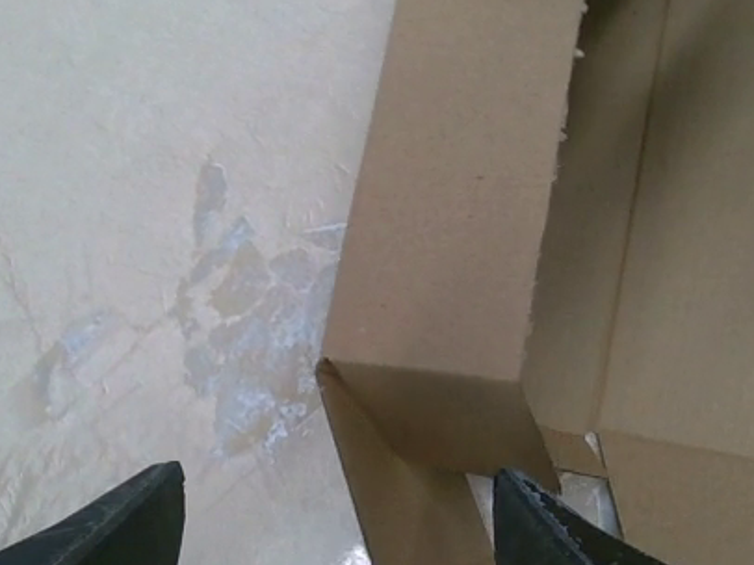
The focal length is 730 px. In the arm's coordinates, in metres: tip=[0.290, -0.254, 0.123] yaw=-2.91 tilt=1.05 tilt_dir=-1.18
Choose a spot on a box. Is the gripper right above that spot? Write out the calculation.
Box: at (691, 302)
Where the gripper would land: (399, 487)
Offset right in the picture ≈ 0.089 m
Offset up in the picture ≈ 0.061 m
Picture right, in the arm's axes = (cos(yaw), sin(yaw)) = (cos(-2.91), sin(-2.91)) = (-0.973, -0.230)
Picture up, in the arm's axes = (-sin(yaw), cos(yaw)) = (0.230, -0.973)
Move = offset right · picture right + offset up · picture up = 0.089 · (-0.973, -0.230) + 0.061 · (0.230, -0.973) = (-0.073, -0.080) m
New position = tip + move = (0.290, -0.254) + (-0.073, -0.080) = (0.217, -0.334) m
Length of the move = √((-0.073)² + (-0.080)²) = 0.108 m
Lined up (within 0.02 m)? 0.108 ≥ 0.02, so no
